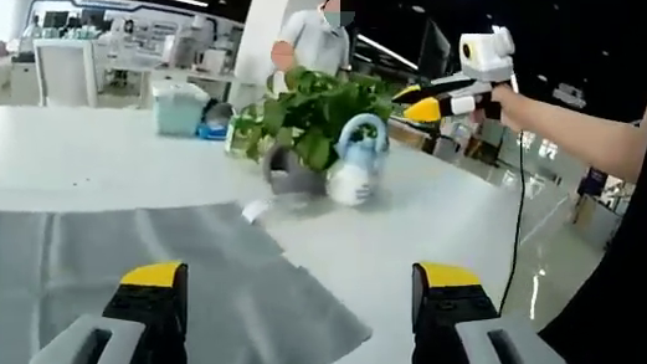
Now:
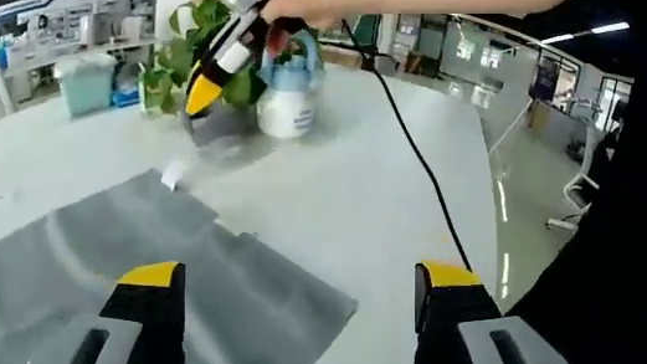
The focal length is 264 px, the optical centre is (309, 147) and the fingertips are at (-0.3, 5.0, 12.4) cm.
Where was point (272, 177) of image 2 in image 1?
[332, 231]
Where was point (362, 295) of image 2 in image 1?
[380, 327]
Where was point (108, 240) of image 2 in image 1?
[194, 246]
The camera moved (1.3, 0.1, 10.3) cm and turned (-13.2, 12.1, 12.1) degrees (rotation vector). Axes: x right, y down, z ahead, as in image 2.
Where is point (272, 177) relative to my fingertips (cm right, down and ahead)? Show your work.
Same point in image 1: (332, 231)
Lens distortion: too large to triangulate
Depth by eye ≈ 38.6 cm
Right of the camera = (x − centre x) × depth ÷ focal length = (272 − 309) × 38.6 ÷ 264 = -5.4 cm
Down from the camera = (y − centre y) × depth ÷ focal length = (177 − 147) × 38.6 ÷ 264 = 4.4 cm
From the fingertips = (right, down, depth) − fingertips = (-5.4, 4.4, 38.6) − (-0.3, 5.0, 12.4) = (-5.1, -0.6, 26.2) cm
Between the fingers? no
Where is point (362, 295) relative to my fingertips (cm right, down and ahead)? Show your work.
Same point in image 1: (380, 327)
Lens distortion: too large to triangulate
Depth by eye ≈ 21.9 cm
Right of the camera ≈ 5.1 cm
Down from the camera ≈ 14.1 cm
From the fingertips = (right, down, depth) − fingertips = (5.1, 14.1, 21.9) − (-0.3, 5.0, 12.4) = (5.4, 9.1, 9.5) cm
Between the fingers? no
